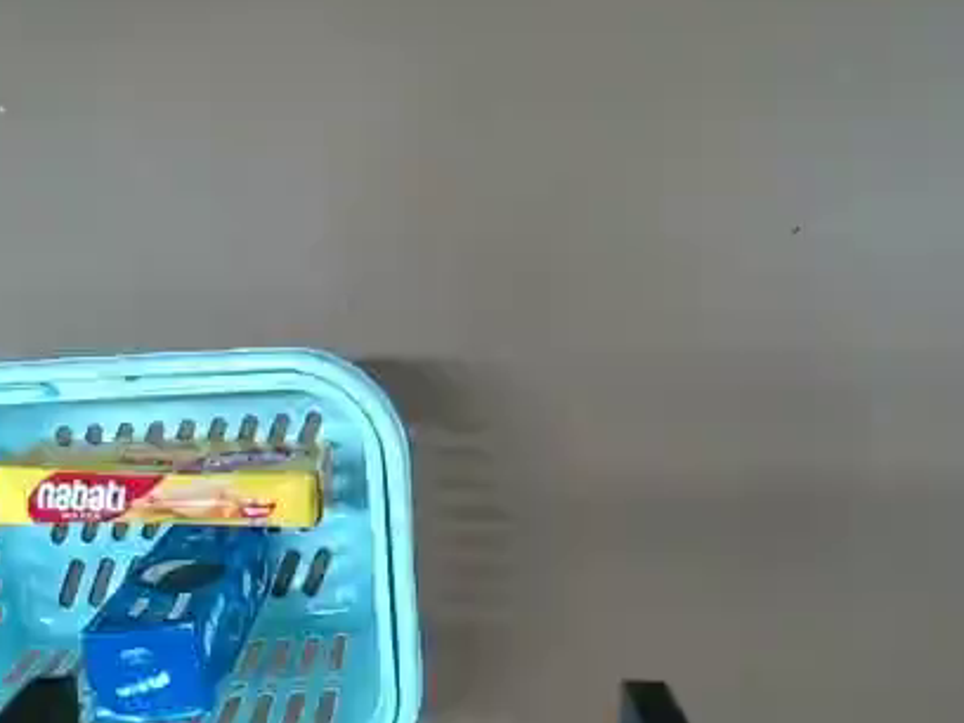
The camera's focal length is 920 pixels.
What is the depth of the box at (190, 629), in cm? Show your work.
Physical size ≈ 7.6 cm
Opposite edges: (116, 592), (239, 654)
Size in pixels = √((239 - 116)² + (654 - 592)²) = 138 px
Depth = focal length · physical size / size in pixels = 920 · 7.6 / 138 = 50.7 cm
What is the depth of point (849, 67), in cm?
59.2
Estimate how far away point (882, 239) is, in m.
0.603
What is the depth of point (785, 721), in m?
0.641
